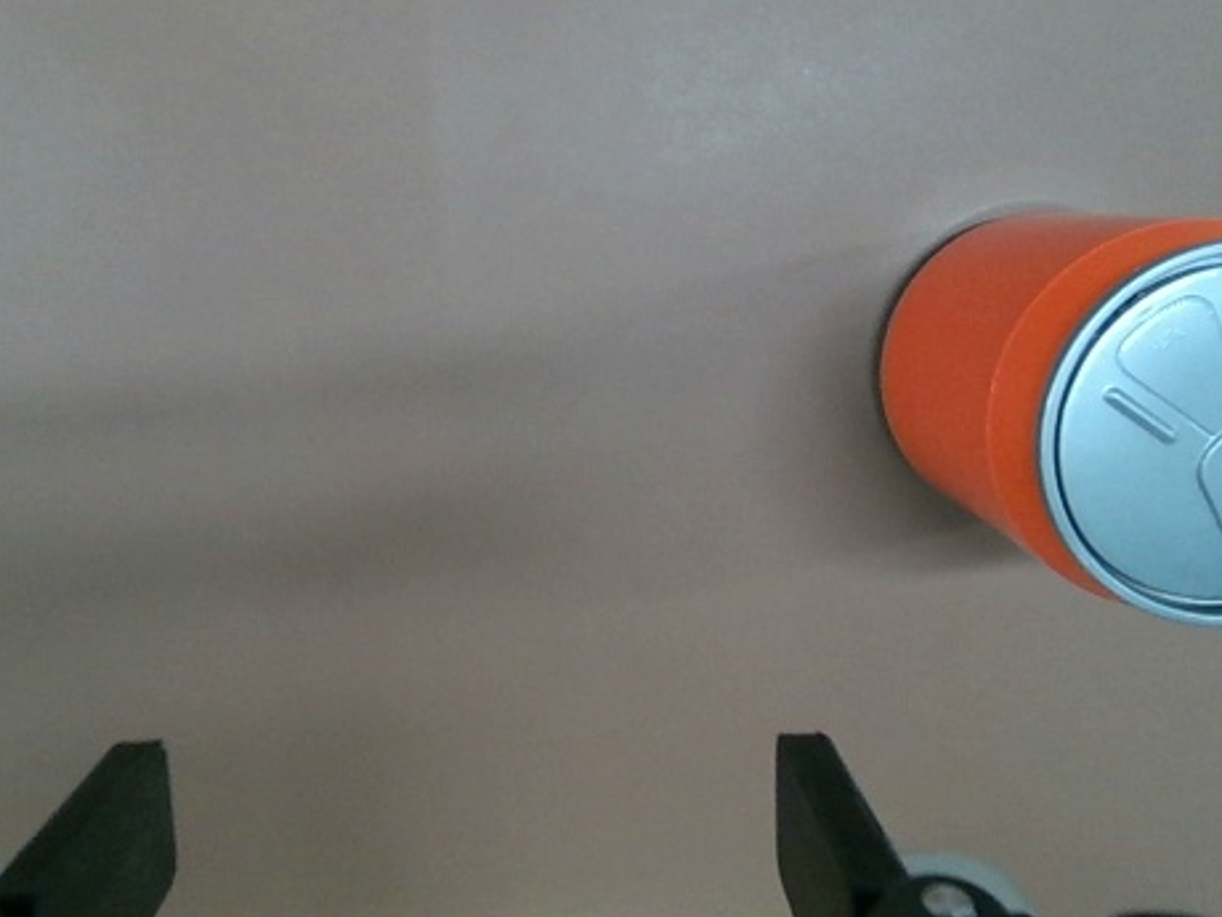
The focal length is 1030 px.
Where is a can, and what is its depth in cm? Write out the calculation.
Position in the image: (1148, 397)
Edges: (1133, 219), (1133, 602)
Size in pixels = 602 − 219 = 383 px
Actual size ≈ 16.5 cm
Distance from the camera = focal length × actual size / size in pixels = 1030 × 16.5 / 383 = 44.4 cm
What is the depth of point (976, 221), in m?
0.609
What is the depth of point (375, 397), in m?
0.640
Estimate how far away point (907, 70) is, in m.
0.597
